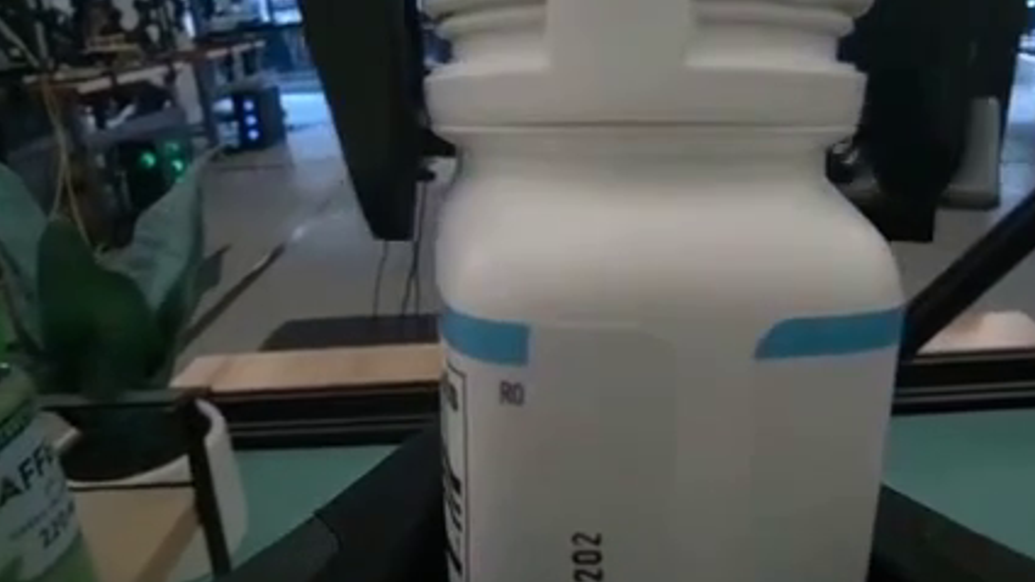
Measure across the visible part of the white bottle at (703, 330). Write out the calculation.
Physical size ≈ 3.7 cm
Opposite edges: (445, 342), (899, 322)
Size in the image = sqrt((899 - 445)^2 + (342 - 322)^2) = 454 px
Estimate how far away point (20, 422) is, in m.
0.18
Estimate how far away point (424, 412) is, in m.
0.56
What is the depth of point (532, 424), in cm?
6.2
